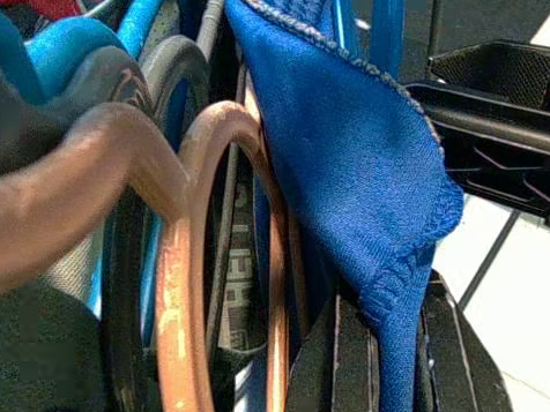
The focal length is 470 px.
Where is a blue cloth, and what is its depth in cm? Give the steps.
Pixel: (358, 162)
Opposite edges: (300, 221), (447, 174)
Size in pixels = √((447 - 300)² + (221 - 174)²) = 154 px
Physical size ≈ 2.9 cm
Distance from the camera = focal length · physical size / size in pixels = 470 · 2.9 / 154 = 8.9 cm
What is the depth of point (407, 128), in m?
0.085
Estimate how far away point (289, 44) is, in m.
0.091
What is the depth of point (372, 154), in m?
0.087
